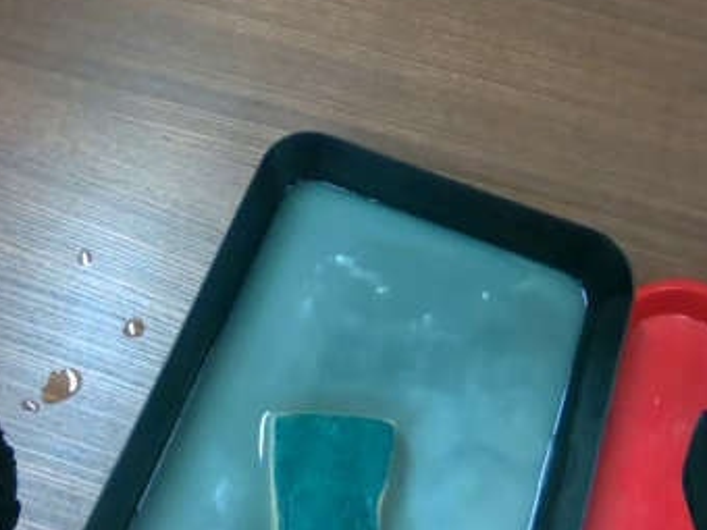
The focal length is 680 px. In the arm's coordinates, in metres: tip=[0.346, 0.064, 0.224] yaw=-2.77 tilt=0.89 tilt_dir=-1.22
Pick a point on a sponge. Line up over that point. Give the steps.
Sponge: at (333, 449)
Where the gripper would land: (330, 497)
Gap right in the image ≈ 0.001 m
Gap up in the image ≈ 0.019 m
Image right, in the arm's axes = (cos(yaw), sin(yaw)) = (cos(-2.77), sin(-2.77)) = (-0.932, -0.363)
Image up, in the arm's axes = (-sin(yaw), cos(yaw)) = (0.363, -0.932)
Move = gap right · image right + gap up · image up = 0.001 · (-0.932, -0.363) + 0.019 · (0.363, -0.932) = (0.006, -0.018) m
New position = tip + move = (0.346, 0.064) + (0.006, -0.018) = (0.352, 0.046) m
Distance to move = √(0.006² + (-0.018)²) = 0.019 m
Lined up already (within 0.02 m)? 0.019 < 0.02, so yes
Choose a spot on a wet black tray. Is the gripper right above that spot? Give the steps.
Wet black tray: at (310, 156)
Where the gripper would land: (330, 497)
Gap right in the image ≈ -0.013 m
Gap up in the image ≈ 0.164 m
Image right, in the arm's axes = (cos(yaw), sin(yaw)) = (cos(-2.77), sin(-2.77)) = (-0.932, -0.363)
Image up, in the arm's axes = (-sin(yaw), cos(yaw)) = (0.363, -0.932)
Move = gap right · image right + gap up · image up = -0.013 · (-0.932, -0.363) + 0.164 · (0.363, -0.932) = (0.072, -0.148) m
New position = tip + move = (0.346, 0.064) + (0.072, -0.148) = (0.418, -0.084) m
Distance to move = √(0.072² + (-0.148)²) = 0.165 m
Lined up (within 0.02 m)? 0.165 ≥ 0.02, so no
